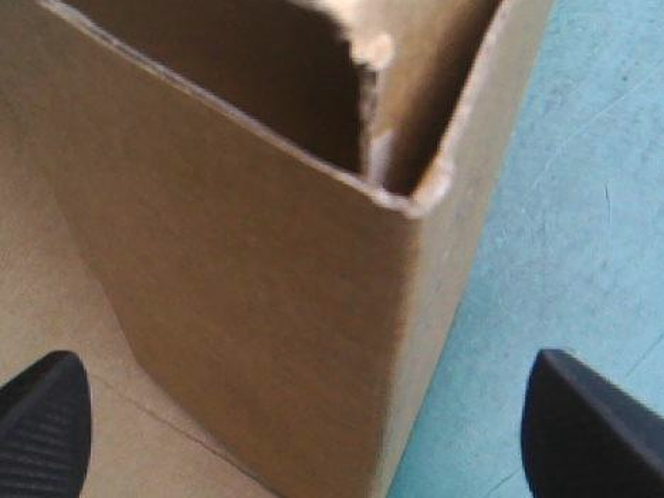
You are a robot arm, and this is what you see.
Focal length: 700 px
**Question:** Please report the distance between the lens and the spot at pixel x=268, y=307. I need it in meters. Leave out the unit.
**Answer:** 0.129

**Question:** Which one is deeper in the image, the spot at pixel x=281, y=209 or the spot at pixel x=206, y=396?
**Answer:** spot at pixel x=206, y=396

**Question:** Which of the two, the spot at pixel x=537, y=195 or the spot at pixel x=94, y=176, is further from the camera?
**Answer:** spot at pixel x=537, y=195

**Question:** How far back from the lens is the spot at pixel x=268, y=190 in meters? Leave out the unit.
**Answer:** 0.096

